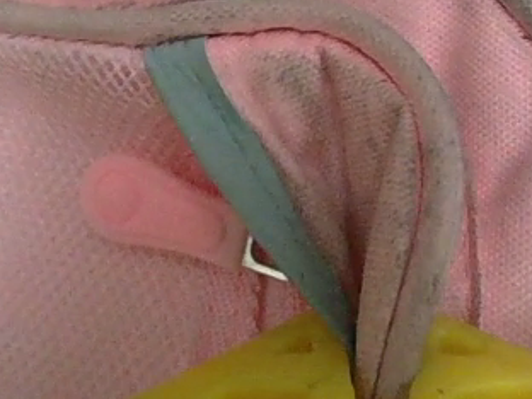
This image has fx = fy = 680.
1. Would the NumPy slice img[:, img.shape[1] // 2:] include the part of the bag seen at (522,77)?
Yes.
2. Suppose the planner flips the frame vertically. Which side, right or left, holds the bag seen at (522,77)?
Right.
